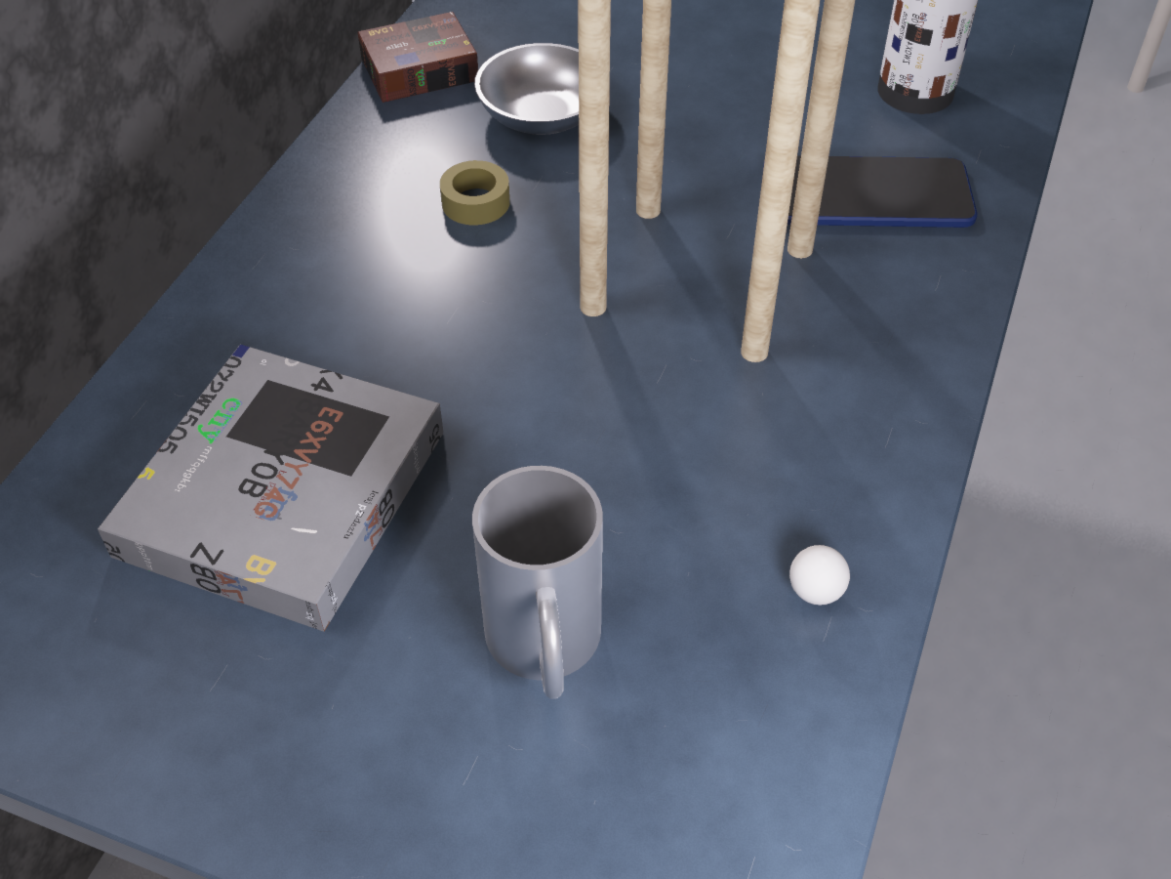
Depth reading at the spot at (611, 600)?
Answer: The spot at (611, 600) sits about 76.5 centimetres away.
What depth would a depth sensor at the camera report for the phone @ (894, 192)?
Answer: It's 98.4 centimetres away.
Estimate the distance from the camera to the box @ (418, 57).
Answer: Estimated at 106.4 centimetres.
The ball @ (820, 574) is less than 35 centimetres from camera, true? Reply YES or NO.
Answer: NO.
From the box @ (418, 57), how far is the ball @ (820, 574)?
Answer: roughly 56.3 centimetres
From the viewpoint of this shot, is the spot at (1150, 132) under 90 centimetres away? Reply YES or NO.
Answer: NO.
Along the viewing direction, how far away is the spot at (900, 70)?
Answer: 103.9 centimetres or so.
